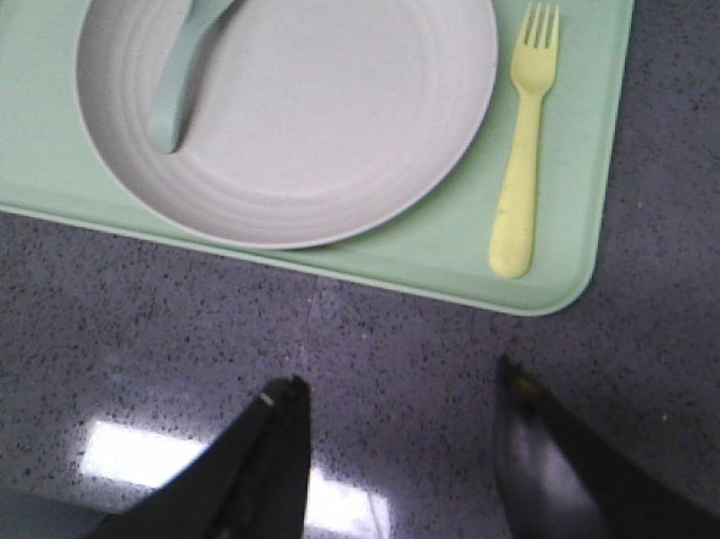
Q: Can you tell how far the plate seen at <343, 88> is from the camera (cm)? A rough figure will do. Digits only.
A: 35
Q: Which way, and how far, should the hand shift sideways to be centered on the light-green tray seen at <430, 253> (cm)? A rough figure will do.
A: right 2
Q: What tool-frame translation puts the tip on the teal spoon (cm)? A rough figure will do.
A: left 12; up 4; forward 25
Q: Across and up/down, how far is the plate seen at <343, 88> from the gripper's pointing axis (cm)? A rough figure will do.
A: left 3; up 4
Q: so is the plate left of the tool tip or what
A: Yes
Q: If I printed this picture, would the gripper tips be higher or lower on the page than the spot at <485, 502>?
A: Higher
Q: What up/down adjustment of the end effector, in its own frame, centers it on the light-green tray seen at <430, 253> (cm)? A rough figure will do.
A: down 4
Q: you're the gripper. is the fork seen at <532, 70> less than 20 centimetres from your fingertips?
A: No
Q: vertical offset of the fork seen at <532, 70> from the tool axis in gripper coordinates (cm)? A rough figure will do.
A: up 5
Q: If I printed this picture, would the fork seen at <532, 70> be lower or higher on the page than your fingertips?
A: Higher
